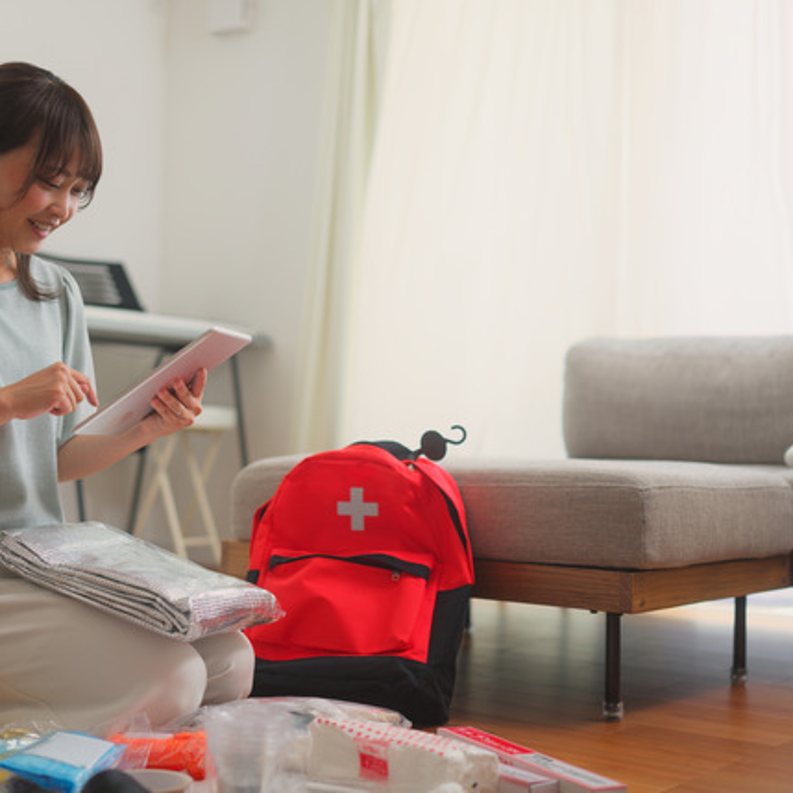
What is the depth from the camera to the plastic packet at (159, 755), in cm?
135.4
